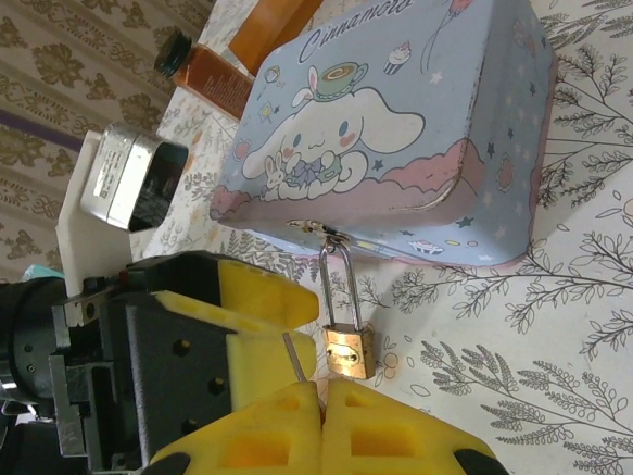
Looking at this photo, what's the depth of the surface at (x=191, y=244) in inches? Estimated at 17.5 inches.
Check: the surface at (x=463, y=51) nearer than 3 inches to camera? (Y/N) N.
Which one's further back, the surface at (x=385, y=208) or the surface at (x=142, y=398)? Probably the surface at (x=385, y=208).
